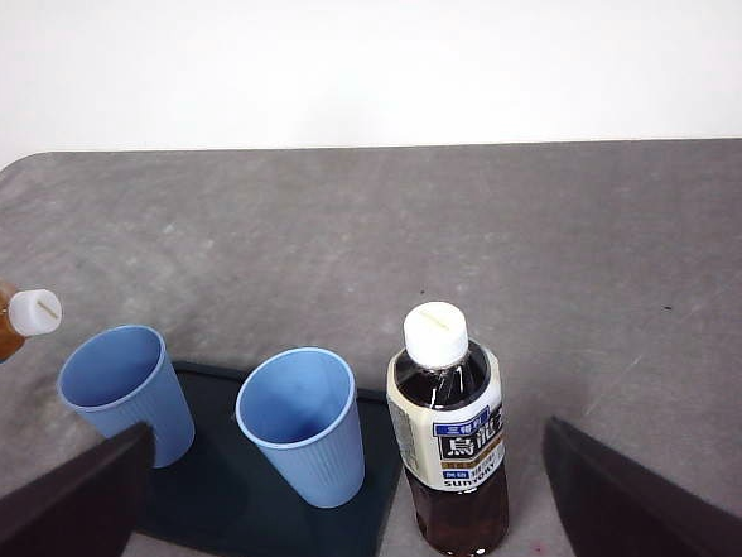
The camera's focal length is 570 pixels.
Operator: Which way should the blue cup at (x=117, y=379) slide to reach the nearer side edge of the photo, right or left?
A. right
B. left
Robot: B. left
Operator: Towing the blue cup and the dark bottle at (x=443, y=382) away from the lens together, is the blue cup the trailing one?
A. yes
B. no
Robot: B. no
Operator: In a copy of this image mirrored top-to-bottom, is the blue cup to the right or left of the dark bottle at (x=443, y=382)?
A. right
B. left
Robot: B. left
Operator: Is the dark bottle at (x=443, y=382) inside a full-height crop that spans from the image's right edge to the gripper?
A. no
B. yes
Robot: B. yes
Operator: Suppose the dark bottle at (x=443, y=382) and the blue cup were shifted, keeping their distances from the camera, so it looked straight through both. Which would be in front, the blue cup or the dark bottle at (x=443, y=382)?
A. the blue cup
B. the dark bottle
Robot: B. the dark bottle
